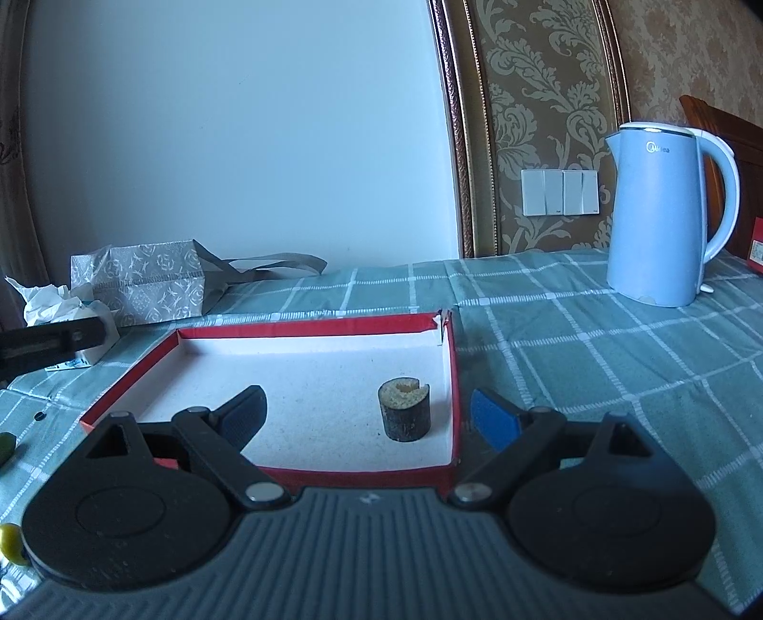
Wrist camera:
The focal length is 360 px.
**More than 2 cm wide: is that true of the dark cylinder at (404, 401)? Yes or no?**
yes

**Out of the blue kettle at (661, 248) and the dark cylinder at (404, 401), which is closer in?**
the dark cylinder

**Measure the blue kettle at (661, 248) to the dark cylinder at (404, 401), straight line. I need it in cm.**
37.7 cm

